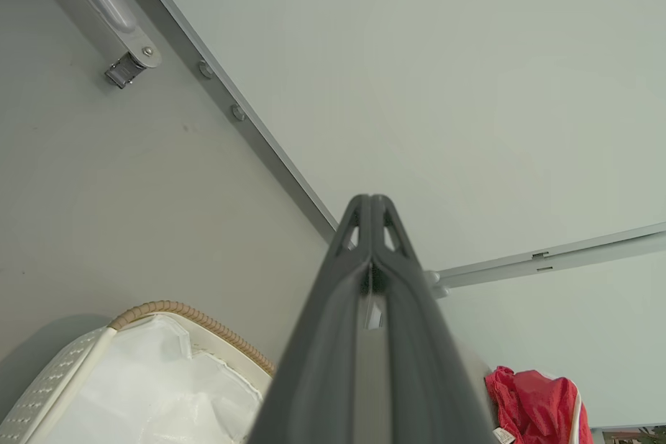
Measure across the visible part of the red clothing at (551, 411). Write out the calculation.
Actual span ≈ 12.9 cm
Edge pixels: (498, 411), (585, 411)
Apparent span = 585 - 498 = 87 px
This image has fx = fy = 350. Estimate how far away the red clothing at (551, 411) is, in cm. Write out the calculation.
Depth = focal length · actual span / apparent span = 350 · 12.9 / 87 = 51.9 cm
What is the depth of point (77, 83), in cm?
49.6
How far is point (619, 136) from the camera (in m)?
0.61
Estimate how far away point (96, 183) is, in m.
0.48
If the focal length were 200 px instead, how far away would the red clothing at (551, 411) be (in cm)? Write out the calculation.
Depth = focal length · actual span / apparent span = 200 · 12.9 / 87 = 29.7 cm
